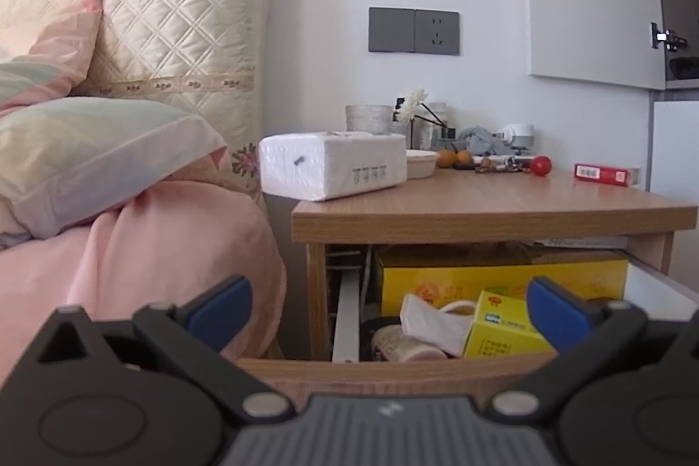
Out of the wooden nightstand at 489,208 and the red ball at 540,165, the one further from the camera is the red ball.
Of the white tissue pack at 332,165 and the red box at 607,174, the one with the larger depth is the red box.
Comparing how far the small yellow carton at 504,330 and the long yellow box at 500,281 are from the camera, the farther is the long yellow box.
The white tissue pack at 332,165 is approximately six centimetres in width.
